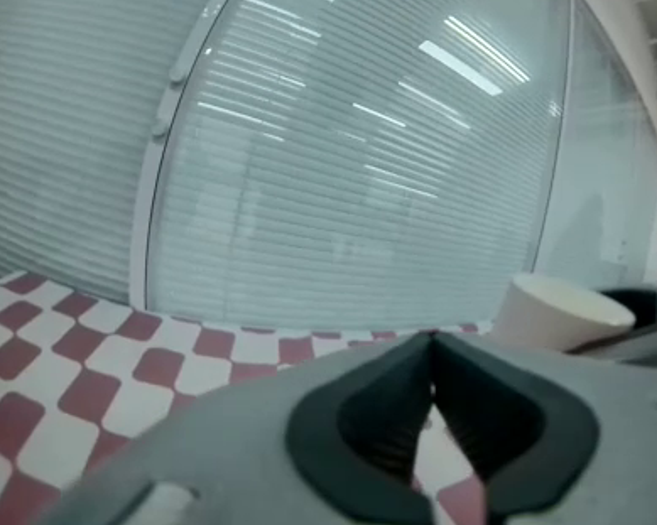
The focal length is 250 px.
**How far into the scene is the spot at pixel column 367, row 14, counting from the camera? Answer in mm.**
420 mm

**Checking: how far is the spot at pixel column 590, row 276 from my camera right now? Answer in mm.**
910 mm

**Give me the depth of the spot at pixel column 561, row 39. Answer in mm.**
484 mm

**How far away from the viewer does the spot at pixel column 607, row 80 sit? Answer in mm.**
583 mm

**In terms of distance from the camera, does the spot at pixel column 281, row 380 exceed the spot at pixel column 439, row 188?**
no

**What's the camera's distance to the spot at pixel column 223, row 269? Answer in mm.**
540 mm

